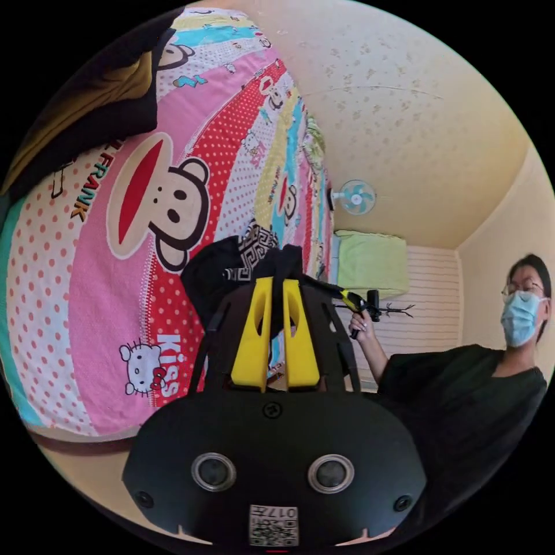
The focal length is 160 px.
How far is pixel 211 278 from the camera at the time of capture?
304 millimetres

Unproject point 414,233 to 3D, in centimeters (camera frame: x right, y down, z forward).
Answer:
(227.0, -84.0, 212.5)

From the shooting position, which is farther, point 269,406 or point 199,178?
point 199,178

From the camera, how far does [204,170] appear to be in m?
0.269

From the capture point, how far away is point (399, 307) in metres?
2.377

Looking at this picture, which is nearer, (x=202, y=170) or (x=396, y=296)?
(x=202, y=170)

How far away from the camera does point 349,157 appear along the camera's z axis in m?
1.249

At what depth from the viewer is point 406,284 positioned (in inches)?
85.56

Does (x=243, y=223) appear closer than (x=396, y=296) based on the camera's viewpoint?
Yes

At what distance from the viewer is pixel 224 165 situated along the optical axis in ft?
1.013

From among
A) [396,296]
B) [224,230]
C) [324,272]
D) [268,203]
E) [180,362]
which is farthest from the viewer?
[396,296]

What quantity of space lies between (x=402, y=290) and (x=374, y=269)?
581 mm

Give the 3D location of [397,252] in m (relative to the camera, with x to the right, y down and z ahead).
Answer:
(1.943, -0.510, 2.275)

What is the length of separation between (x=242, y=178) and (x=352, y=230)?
8.412 ft

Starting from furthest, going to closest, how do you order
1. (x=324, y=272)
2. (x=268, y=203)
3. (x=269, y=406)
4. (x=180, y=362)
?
(x=324, y=272) → (x=268, y=203) → (x=180, y=362) → (x=269, y=406)

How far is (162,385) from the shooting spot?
0.662 ft

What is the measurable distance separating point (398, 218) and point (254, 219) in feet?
8.175

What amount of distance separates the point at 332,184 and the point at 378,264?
1.449 metres

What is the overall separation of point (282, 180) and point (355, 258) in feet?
7.243

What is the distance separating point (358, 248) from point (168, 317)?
2723 mm

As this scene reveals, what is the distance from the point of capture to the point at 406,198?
151.6cm

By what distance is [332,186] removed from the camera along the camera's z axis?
5.533ft

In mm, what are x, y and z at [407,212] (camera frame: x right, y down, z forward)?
(1775, -994, 1743)
